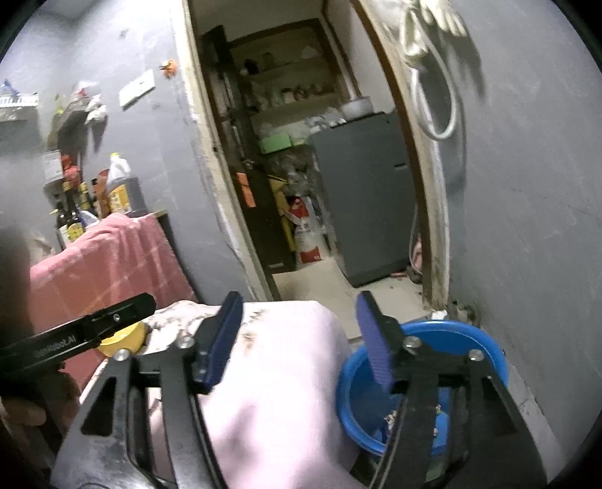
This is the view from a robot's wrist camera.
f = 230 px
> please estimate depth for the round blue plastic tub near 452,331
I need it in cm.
Maybe 31.7 centimetres.
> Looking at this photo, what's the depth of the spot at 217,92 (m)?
Around 1.307 metres.
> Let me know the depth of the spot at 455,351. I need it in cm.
Estimated at 30.9 centimetres.
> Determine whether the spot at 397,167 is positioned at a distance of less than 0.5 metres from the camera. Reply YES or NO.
NO
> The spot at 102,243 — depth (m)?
It's about 0.409 metres away.
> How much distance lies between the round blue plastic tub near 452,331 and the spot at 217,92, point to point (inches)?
Approximately 69.0 inches.
